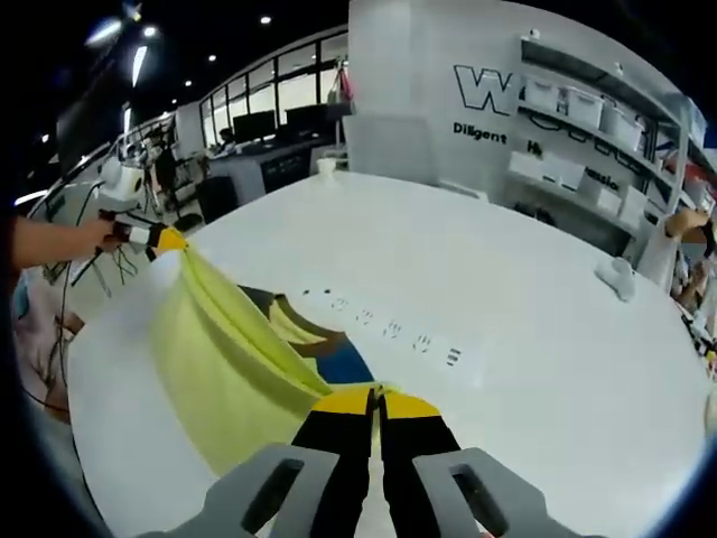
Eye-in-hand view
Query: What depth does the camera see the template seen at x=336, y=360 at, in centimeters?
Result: 25.9 cm.
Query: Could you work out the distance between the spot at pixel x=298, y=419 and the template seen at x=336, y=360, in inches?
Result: 3.5 in.
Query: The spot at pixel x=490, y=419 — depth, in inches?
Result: 7.8 in.
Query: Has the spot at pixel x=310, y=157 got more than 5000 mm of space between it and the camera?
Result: No.
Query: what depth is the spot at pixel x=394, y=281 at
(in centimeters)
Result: 37.1 cm.
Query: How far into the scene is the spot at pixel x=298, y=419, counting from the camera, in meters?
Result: 0.182 m.
